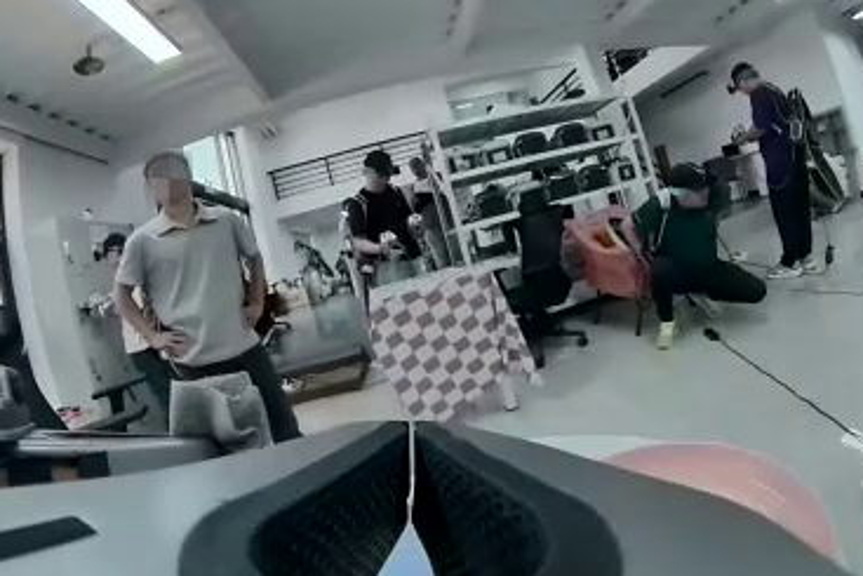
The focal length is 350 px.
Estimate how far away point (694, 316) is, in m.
1.951
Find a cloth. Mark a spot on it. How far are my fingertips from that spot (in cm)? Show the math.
Where the fingertips would meet: pixel (390, 415), depth: about 10.7 cm
Cloth: pixel (447, 335), depth: about 163.8 cm
Ahead = object depth - fingertip depth = 163.8 - 10.7 = 153.1 cm
Right of the fingertips: about 17.2 cm
Down from the fingertips: about 35.5 cm
Total distance = sqrt(ahead^2 + right^2 + down^2) = sqrt(153.1^2 + 17.2^2 + 35.5^2) = 158.1 cm
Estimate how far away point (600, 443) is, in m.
0.378
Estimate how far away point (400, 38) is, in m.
3.001
